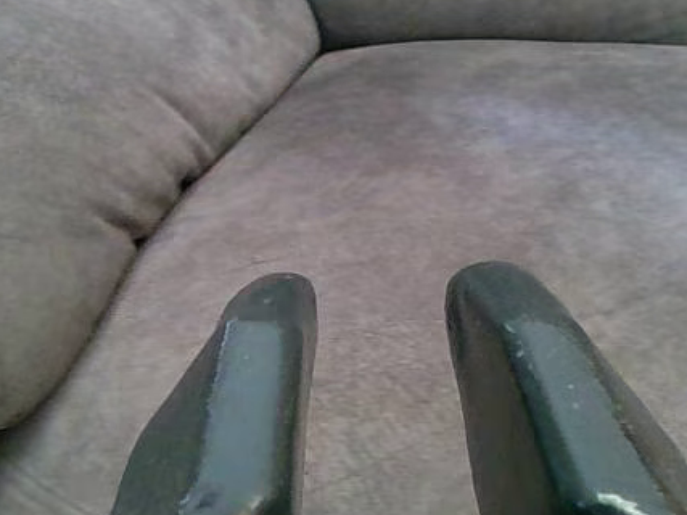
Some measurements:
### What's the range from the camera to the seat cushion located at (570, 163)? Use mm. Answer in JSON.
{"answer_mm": 339}

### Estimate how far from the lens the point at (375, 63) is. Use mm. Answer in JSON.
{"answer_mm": 525}

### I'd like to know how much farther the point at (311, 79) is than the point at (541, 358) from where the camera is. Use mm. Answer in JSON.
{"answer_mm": 443}

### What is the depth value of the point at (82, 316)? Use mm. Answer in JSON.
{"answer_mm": 272}

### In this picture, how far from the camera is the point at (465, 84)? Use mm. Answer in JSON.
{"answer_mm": 446}

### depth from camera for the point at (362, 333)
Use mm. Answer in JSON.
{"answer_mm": 266}

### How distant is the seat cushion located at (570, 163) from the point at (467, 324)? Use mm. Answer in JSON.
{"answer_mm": 277}

